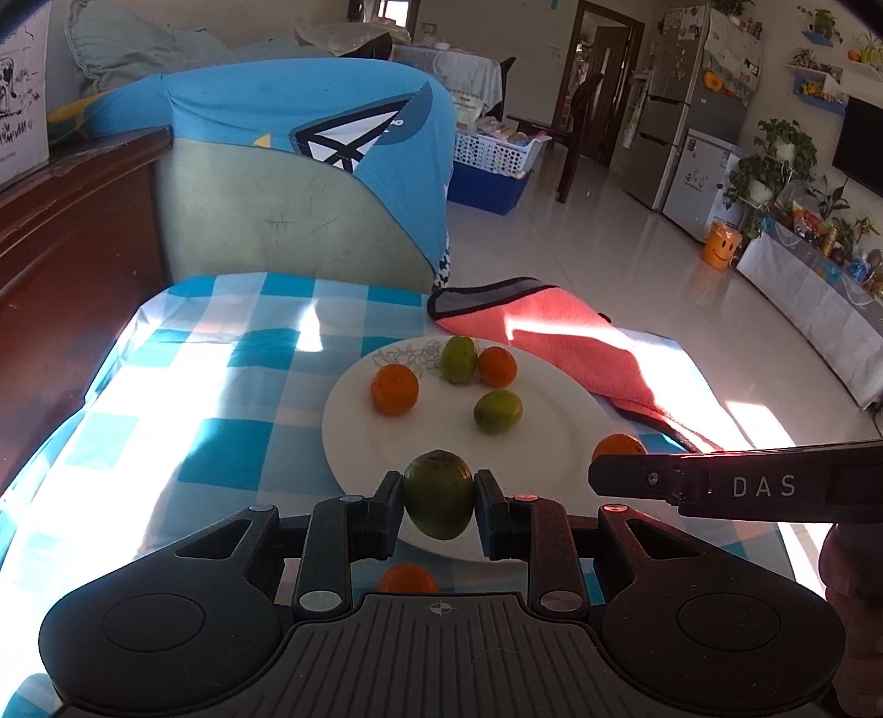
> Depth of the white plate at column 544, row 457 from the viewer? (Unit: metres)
Around 0.269 metres
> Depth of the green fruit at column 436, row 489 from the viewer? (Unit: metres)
Around 0.132 metres
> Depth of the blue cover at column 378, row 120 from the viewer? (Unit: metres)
Around 0.316 metres
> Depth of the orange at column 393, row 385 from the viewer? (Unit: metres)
Around 0.268 metres
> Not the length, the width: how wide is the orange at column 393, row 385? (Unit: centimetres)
Around 3.2 centimetres
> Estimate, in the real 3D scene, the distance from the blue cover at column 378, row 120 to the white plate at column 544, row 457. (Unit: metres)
Around 0.317 metres
